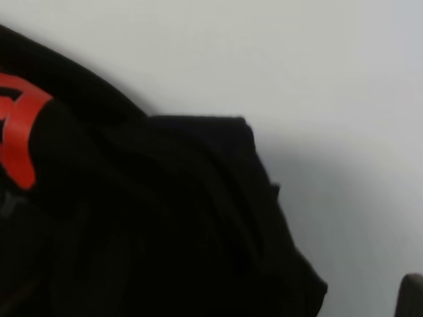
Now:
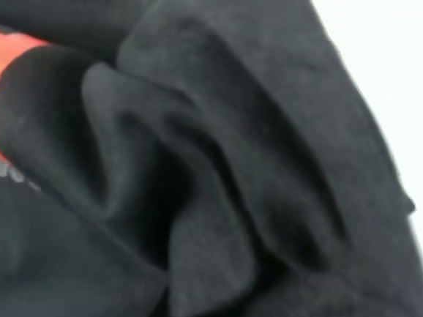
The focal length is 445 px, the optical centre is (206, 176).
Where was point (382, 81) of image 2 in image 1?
out of view
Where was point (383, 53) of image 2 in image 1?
out of view
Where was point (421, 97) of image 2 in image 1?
out of view
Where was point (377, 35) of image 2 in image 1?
out of view
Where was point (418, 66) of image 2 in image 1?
out of view
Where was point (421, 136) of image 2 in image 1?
out of view
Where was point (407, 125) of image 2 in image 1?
out of view
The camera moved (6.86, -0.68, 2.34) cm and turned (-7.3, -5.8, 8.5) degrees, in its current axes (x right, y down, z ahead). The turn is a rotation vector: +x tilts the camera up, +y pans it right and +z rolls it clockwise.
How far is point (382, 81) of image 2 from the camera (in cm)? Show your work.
In image 1: out of view, so can't triangulate
Depth ≈ 18.9 cm
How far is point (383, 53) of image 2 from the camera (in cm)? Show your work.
In image 1: out of view, so can't triangulate
Depth ≈ 18.6 cm
